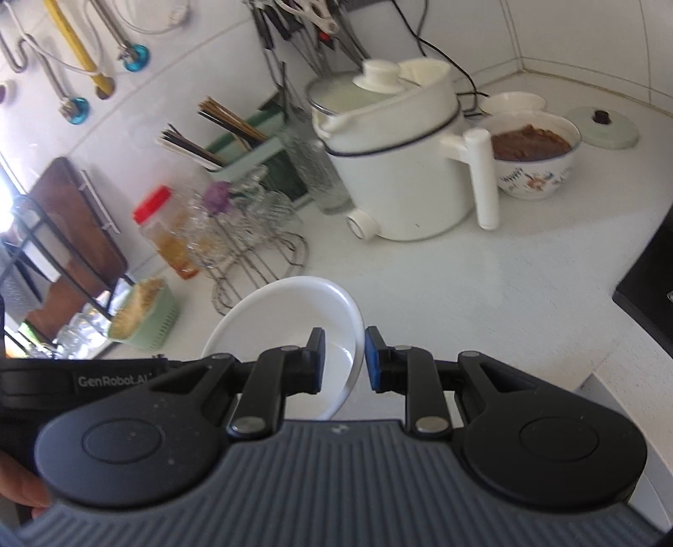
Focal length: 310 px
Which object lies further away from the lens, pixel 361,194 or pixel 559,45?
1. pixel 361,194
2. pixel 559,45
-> 2. pixel 559,45
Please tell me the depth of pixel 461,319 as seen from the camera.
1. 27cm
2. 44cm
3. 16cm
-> 1. 27cm
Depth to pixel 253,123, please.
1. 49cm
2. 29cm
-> 1. 49cm
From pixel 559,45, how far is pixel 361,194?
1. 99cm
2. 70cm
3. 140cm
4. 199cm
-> 2. 70cm
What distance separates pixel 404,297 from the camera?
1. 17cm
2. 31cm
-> 2. 31cm
